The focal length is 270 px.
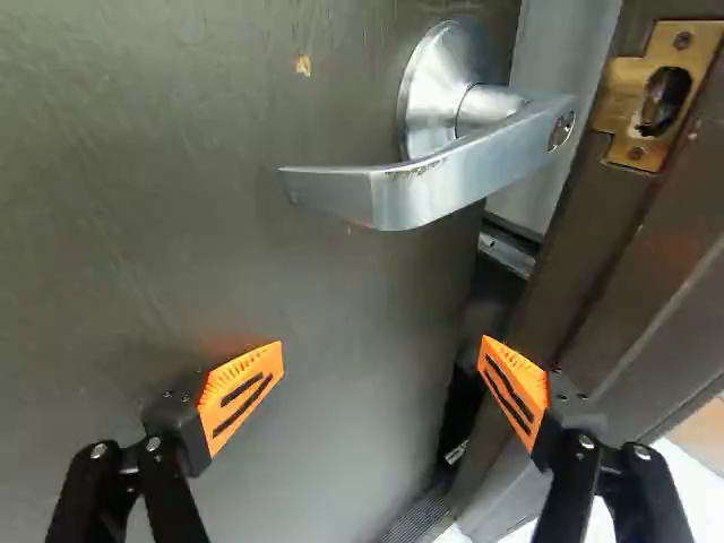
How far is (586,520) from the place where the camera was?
0.258 feet

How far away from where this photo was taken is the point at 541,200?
0.53m

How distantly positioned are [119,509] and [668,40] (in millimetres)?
317

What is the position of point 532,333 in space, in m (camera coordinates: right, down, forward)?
(0.154, 0.049, 0.259)

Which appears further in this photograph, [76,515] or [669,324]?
[669,324]

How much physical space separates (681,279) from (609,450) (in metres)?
0.12

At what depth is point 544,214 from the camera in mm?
535

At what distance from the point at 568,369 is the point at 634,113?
19.6 cm

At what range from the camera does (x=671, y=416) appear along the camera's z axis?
19.0cm

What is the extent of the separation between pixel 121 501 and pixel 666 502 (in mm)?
188

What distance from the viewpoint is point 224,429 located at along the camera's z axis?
13.1cm

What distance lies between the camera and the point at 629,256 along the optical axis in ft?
0.55

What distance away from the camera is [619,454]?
103 mm

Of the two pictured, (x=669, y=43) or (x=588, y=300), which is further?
(x=588, y=300)

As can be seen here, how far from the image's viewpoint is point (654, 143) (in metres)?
0.15

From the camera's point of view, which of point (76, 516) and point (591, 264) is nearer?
point (76, 516)

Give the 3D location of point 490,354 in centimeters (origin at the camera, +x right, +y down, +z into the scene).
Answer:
(7.2, 4.4, 16.4)

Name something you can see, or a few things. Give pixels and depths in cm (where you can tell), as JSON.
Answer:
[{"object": "handle", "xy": [436, 181]}, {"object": "brass strike plate", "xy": [656, 95], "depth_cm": 13.9}]
